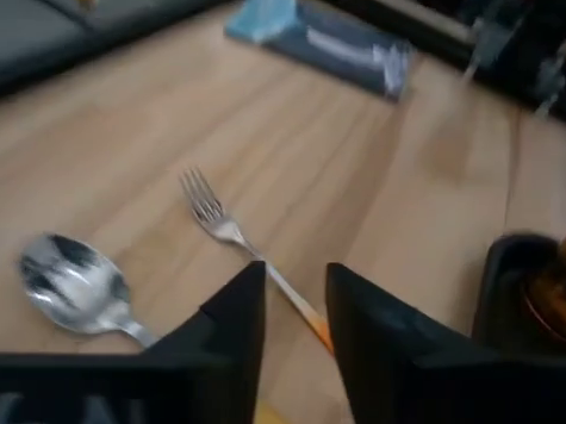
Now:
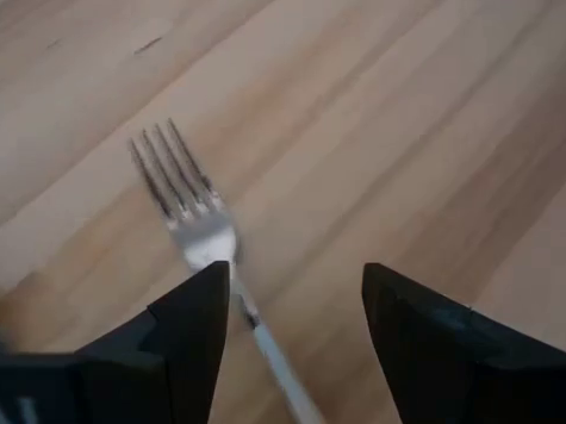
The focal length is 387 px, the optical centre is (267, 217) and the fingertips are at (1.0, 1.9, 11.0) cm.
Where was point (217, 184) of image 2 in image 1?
[223, 201]
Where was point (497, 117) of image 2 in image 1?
[340, 178]
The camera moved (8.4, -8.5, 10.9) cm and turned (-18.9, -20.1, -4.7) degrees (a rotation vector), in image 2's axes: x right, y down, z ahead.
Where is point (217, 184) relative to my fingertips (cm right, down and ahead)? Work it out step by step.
Match in image 1: (223, 201)
Lens distortion: small
With the camera's turn undone = (223, 201) rotated by (18.9, 20.1, 4.7) degrees = (371, 65)
Shift in x = 371 - 217 = 154 px
Pixels from centre = 371 - 267 = 104 px
Depth = (focal length · move right - pixels from centre · move ahead) / shift = (387 · 8.4 - 104 · 10.9) / 154 = (3250.8 - 1133.6) / 154 = 2117.2 / 154 = 13.7 cm
Right of the camera = (x - centre x) · depth / focal length = (217 - 267) · 13.7 / 387 = -1.8 cm
Down from the camera = (y - centre y) · depth / focal length = (184 - 217) · 13.7 / 387 = -1.2 cm
From the fingertips = (right, down, depth) - fingertips = (-1.8, -1.2, 13.7) - (1.0, 1.9, 11.0) = (-2.8, -3.1, 2.7) cm
Would the fingertips close on that exact spot? no
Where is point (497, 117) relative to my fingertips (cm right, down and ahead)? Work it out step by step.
Match in image 1: (340, 178)
Lens distortion: small
With the camera's turn undone = (340, 178) rotated by (18.9, 20.1, 4.7) degrees = (526, 35)
Shift in y = 35 - 117 = -82 px
Pixels from centre = 35 - 217 = -182 px
Depth = (focal length · move down - pixels from centre · move ahead) / shift = (387 · (-8.5) - (-182) · 10.9) / (-82) = (-3289.5 - (-1983.8)) / (-82) = -1305.7 / (-82) = 15.9 cm
Right of the camera = (x - centre x) · depth / focal length = (497 - 267) · 15.9 / 387 = 9.4 cm
Down from the camera = (y - centre y) · depth / focal length = (117 - 217) · 15.9 / 387 = -4.1 cm
From the fingertips = (right, down, depth) - fingertips = (9.4, -4.1, 15.9) - (1.0, 1.9, 11.0) = (8.4, -6.0, 4.9) cm
Would the fingertips close on that exact spot? no
